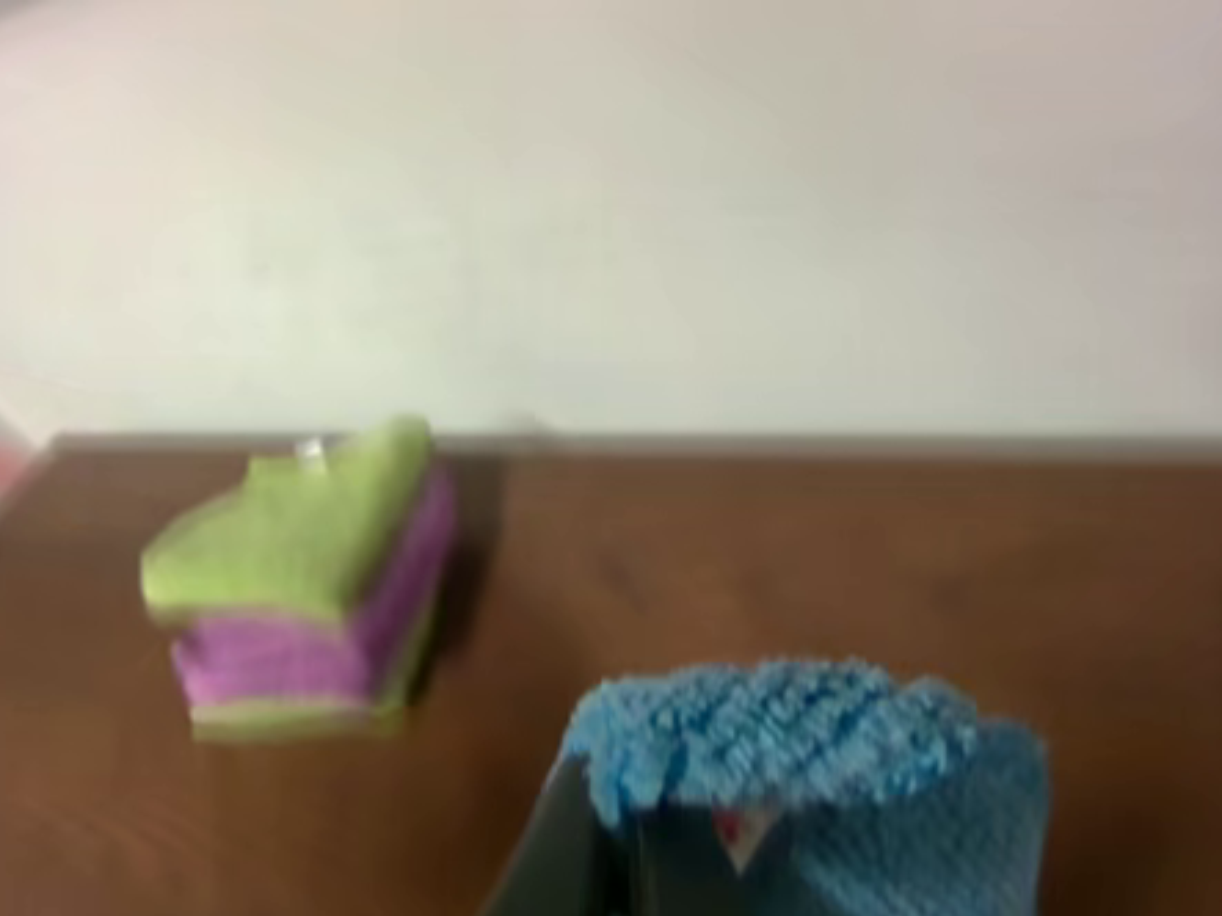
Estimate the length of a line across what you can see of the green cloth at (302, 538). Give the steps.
Physical size ~ 16.6 cm
Edge pixels: (143, 582), (409, 509)
Apparent size = sqrt((409 - 143)**2 + (582 - 509)**2) = 276 px
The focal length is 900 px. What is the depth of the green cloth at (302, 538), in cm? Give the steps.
Depth = focal length * physical size / apparent size = 900 * 16.6 / 276 = 54.1 cm
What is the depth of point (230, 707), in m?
0.545
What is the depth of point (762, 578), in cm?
50.7
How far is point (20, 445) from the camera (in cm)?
105.0
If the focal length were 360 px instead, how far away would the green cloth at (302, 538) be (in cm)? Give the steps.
Depth = focal length * physical size / apparent size = 360 * 16.6 / 276 = 21.7 cm
